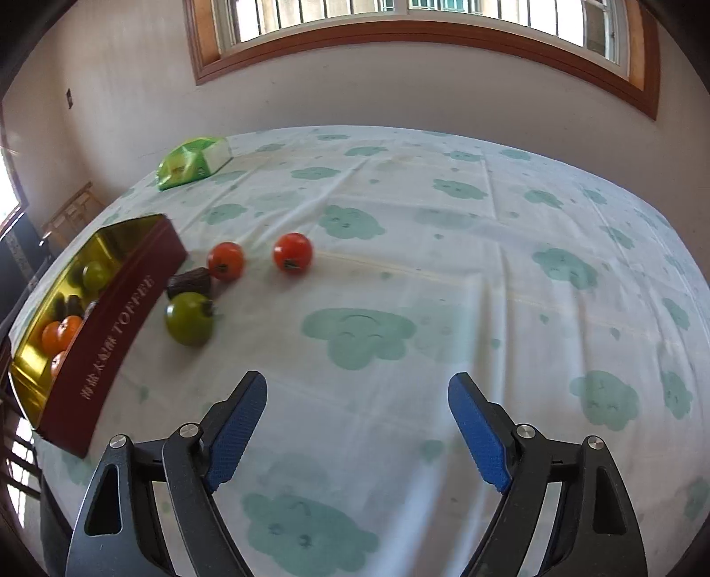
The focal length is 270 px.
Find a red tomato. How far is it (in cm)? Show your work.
Position in the image: (292, 249)
Edges: (292, 232), (292, 274)
Span in pixels = 274 - 232 = 42 px
True span: about 3.1 cm
Depth = focal length * true span / span in pixels = 270 * 3.1 / 42 = 19.9 cm
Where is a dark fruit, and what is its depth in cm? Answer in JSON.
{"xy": [193, 281], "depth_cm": 17.4}
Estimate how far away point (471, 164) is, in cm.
34.1
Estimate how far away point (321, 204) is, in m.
0.274
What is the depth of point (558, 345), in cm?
14.7
